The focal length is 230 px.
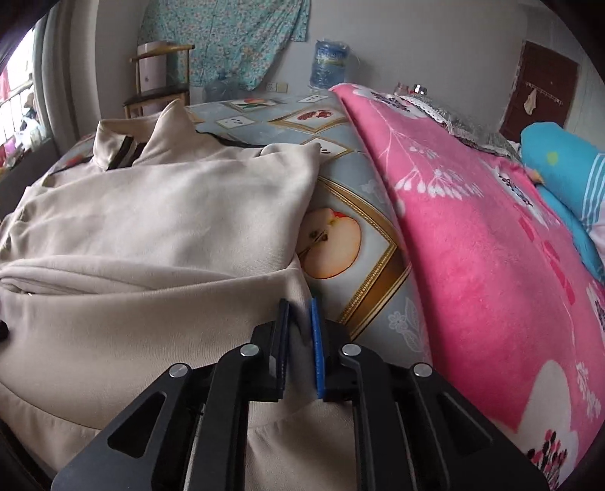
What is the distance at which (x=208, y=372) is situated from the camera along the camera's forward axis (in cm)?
7.0

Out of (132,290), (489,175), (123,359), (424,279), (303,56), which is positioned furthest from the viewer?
(303,56)

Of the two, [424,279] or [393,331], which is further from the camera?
[424,279]

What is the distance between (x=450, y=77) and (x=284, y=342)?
254.9 cm

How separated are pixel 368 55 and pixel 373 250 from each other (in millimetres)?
2018

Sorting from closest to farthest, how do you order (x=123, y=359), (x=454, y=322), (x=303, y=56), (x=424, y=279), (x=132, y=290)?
(x=123, y=359)
(x=132, y=290)
(x=454, y=322)
(x=424, y=279)
(x=303, y=56)

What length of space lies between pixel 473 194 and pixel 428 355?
228 millimetres

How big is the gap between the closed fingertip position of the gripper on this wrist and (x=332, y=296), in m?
0.021

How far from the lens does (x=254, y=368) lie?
7.2 cm

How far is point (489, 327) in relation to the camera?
118 mm

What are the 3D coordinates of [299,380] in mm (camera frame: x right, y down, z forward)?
(0, 58, 92)

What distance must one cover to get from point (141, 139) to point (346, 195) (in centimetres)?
30.4

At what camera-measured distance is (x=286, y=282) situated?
0.121 metres

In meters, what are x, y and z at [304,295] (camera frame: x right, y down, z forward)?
(0.002, 0.024, 0.117)

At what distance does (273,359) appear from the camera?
7.4 cm

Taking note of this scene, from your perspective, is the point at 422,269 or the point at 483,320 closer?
the point at 483,320

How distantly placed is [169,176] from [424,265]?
249mm

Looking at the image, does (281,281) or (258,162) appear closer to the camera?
(281,281)

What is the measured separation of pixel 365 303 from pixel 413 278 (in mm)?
53

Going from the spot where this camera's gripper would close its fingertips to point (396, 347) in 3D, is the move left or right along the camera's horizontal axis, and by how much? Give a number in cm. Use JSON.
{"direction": "right", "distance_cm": 5.3}

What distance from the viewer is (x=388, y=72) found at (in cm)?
142.3

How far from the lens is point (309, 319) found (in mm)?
108

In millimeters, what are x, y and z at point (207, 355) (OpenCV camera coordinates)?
(-46, 53, 100)

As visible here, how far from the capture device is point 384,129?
0.341m

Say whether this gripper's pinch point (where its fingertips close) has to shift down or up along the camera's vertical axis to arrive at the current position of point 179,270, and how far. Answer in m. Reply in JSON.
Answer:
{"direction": "up", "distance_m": 0.024}

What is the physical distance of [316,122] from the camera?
1.091 ft

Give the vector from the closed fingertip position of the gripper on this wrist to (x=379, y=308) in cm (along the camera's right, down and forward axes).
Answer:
(4.6, -0.1, 0.0)
